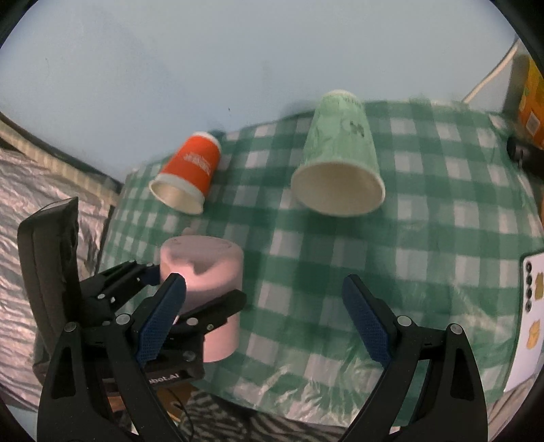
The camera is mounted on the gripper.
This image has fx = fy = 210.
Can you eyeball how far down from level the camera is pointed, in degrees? 58°
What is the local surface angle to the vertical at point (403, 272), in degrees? 90°
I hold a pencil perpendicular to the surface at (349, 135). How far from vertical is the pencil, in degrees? 25°
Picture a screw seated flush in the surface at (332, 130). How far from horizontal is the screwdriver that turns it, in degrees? 78°
